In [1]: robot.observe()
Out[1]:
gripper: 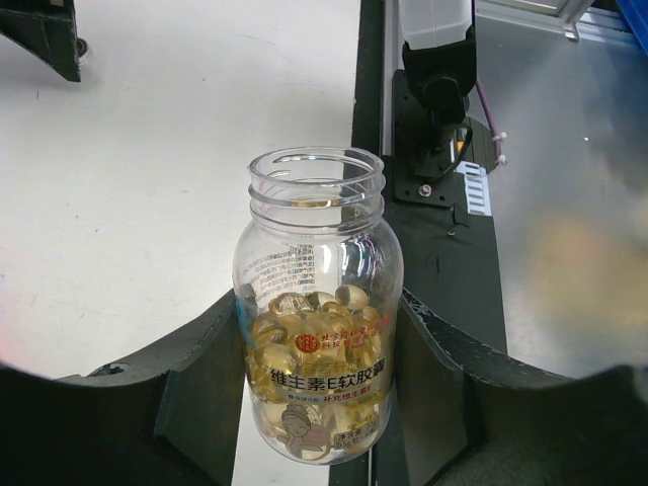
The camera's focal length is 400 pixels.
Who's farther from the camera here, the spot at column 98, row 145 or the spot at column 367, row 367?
Of the spot at column 98, row 145 and the spot at column 367, row 367, the one farther from the camera is the spot at column 98, row 145.
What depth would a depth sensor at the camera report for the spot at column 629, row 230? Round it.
As far as I can tell, the spot at column 629, row 230 is 47 cm from the camera.
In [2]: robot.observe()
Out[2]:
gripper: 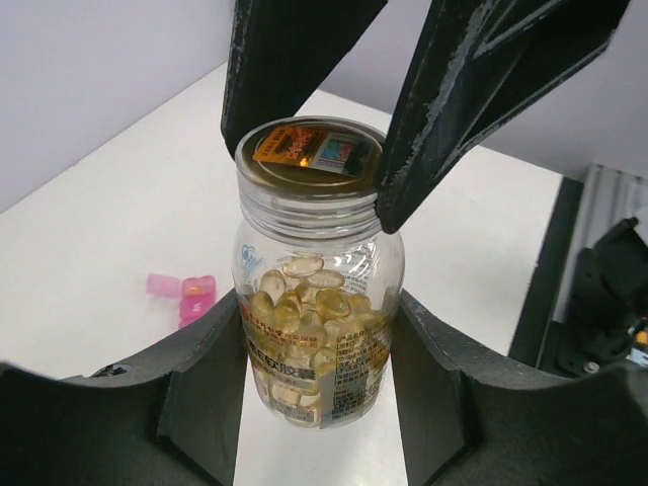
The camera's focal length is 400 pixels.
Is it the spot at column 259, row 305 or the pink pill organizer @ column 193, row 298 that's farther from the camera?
Comparing the pink pill organizer @ column 193, row 298 and the spot at column 259, row 305, the more distant object is the pink pill organizer @ column 193, row 298.
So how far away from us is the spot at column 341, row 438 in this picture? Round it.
The photo places the spot at column 341, row 438 at a depth of 40 cm.
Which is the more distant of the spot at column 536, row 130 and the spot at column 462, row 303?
Given the spot at column 536, row 130 and the spot at column 462, row 303, the farther one from the lens is the spot at column 536, row 130.
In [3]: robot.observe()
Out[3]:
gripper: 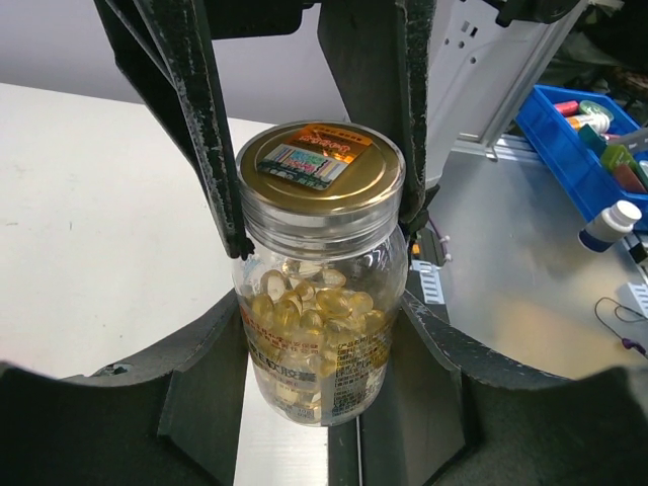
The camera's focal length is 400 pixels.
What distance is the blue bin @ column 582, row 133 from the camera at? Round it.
From the viewpoint of this photo, the blue bin @ column 582, row 133 is 72 cm away.
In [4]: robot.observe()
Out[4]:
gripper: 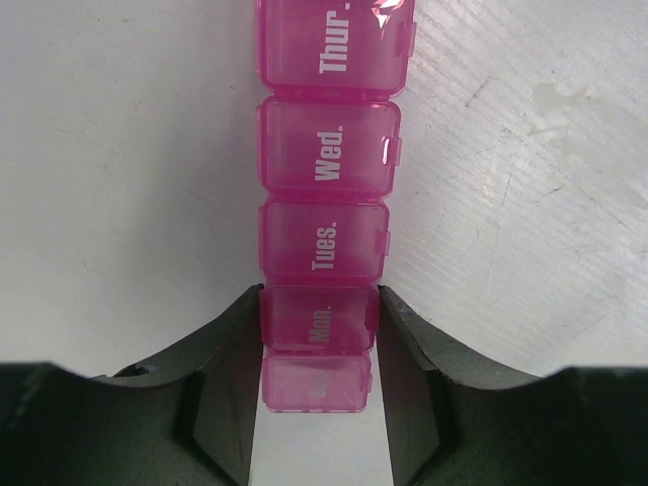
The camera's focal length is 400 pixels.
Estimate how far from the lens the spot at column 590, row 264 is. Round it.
The distance between the lens and the spot at column 590, row 264 is 14 cm.
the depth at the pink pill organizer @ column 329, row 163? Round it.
In this image, the depth of the pink pill organizer @ column 329, row 163 is roughly 11 cm.
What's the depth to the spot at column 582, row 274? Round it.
Relative to the camera, the spot at column 582, row 274 sits at a depth of 15 cm.
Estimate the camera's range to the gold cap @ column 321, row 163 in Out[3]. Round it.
The camera sees the gold cap @ column 321, row 163 in Out[3] at a depth of 9 cm.
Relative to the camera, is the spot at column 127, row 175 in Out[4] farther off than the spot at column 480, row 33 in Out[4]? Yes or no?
Yes.
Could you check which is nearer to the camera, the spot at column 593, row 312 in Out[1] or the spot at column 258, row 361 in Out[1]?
Out of the spot at column 593, row 312 in Out[1] and the spot at column 258, row 361 in Out[1], closest to the camera is the spot at column 258, row 361 in Out[1].
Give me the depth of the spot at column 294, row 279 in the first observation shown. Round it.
From the lens, the spot at column 294, row 279 in the first observation shown is about 11 cm away.
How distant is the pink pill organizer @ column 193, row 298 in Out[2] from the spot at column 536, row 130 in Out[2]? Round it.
A string stretched from the spot at column 536, row 130 in Out[2] to the pink pill organizer @ column 193, row 298 in Out[2] would measure 62 cm.
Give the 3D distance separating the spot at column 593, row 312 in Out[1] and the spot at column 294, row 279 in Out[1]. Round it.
The straight-line distance between the spot at column 593, row 312 in Out[1] and the spot at column 294, row 279 in Out[1] is 43 cm.
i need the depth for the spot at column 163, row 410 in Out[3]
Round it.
Relative to the camera, the spot at column 163, row 410 in Out[3] sits at a depth of 7 cm.
